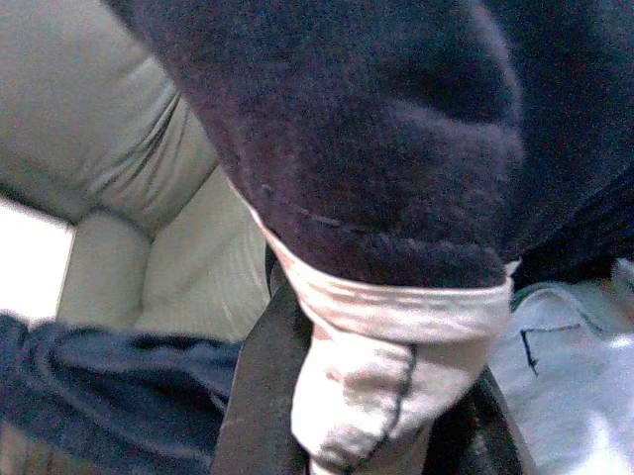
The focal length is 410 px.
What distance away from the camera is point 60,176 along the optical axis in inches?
35.97

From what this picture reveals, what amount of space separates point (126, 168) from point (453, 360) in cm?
96.4

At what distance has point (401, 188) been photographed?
0.055 metres

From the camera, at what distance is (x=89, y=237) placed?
3.080 feet

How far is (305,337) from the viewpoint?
0.064 m

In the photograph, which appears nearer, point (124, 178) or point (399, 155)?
point (399, 155)

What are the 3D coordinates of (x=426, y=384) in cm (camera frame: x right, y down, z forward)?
(1.4, 2.0, 5.5)

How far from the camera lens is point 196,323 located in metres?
0.671

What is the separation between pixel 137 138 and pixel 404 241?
0.934m

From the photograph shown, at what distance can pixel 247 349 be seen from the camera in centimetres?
6.5

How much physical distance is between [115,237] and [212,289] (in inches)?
16.23

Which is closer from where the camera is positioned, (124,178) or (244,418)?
(244,418)

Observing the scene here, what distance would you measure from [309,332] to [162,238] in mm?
945

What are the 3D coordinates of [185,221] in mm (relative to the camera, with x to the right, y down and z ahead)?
(-303, -36, 888)

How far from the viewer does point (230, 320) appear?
2.051 ft

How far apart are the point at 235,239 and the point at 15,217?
0.585 metres

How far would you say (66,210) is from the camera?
0.976 metres

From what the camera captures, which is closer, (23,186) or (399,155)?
(399,155)

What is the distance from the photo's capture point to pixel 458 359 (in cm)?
5.6

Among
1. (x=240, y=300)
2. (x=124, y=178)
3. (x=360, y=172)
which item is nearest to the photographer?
(x=360, y=172)

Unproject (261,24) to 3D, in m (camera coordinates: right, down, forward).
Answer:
(-0.008, -0.029, 0.053)

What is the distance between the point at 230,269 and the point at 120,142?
43.6cm

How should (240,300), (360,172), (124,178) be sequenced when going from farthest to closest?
(124,178)
(240,300)
(360,172)
